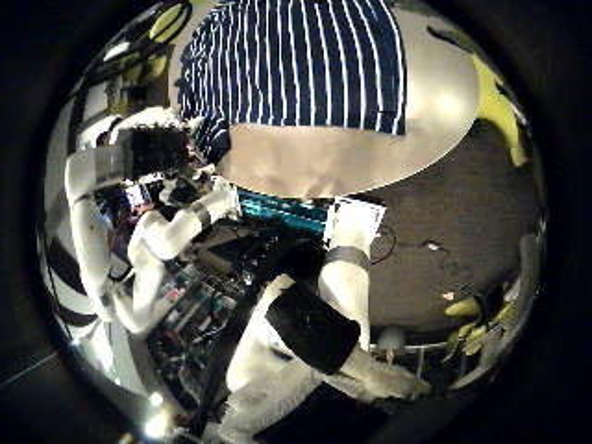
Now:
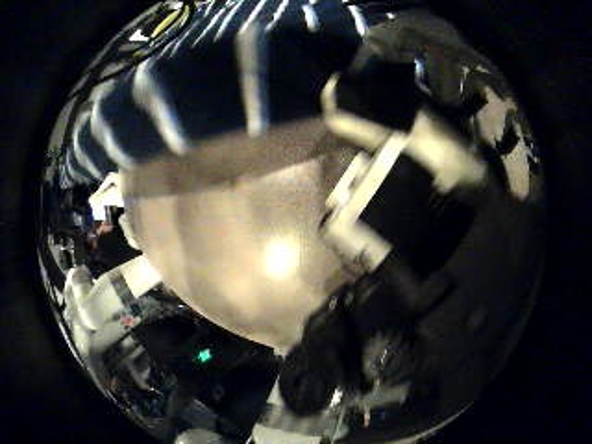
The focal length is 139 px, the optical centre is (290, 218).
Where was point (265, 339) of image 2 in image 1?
[326, 190]
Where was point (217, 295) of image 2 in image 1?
[300, 166]
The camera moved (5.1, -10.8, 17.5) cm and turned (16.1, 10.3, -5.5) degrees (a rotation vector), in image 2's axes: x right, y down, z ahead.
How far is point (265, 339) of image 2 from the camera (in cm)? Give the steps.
Match in image 1: (326, 190)
Lens distortion: too large to triangulate
Estimated depth ≈ 12.5 cm
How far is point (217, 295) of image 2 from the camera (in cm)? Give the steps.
Match in image 1: (300, 166)
Lens distortion: too large to triangulate
Estimated depth ≈ 12.5 cm
